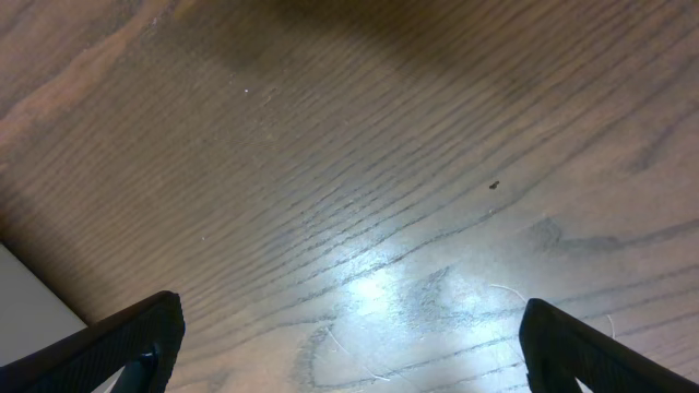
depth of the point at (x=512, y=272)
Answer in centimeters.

18.8 centimeters

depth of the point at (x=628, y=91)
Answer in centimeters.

15.6 centimeters

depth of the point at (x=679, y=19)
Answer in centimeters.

14.6 centimeters

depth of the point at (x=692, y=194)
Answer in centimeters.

16.6 centimeters

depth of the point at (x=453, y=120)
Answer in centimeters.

16.9 centimeters

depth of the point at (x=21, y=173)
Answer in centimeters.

20.5 centimeters

